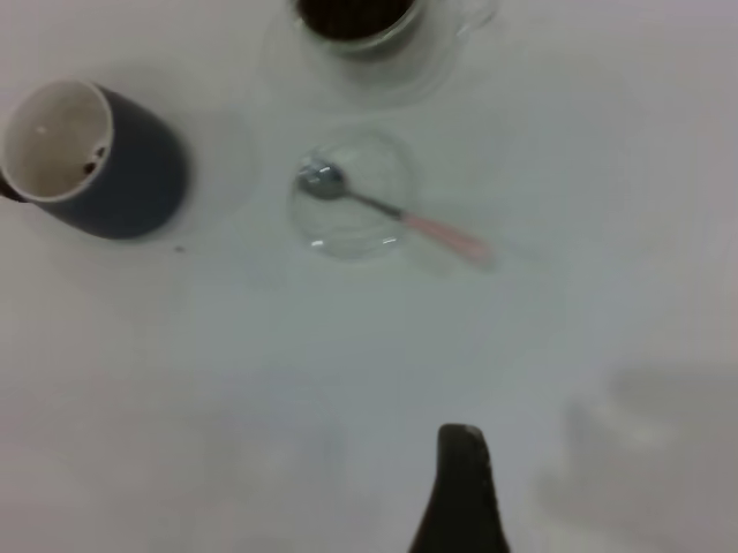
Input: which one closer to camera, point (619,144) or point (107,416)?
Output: point (619,144)
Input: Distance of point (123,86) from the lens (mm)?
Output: 514
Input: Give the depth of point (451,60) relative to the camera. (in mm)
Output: 453
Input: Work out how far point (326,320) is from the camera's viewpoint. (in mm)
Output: 447
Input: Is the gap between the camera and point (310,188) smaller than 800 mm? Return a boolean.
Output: True
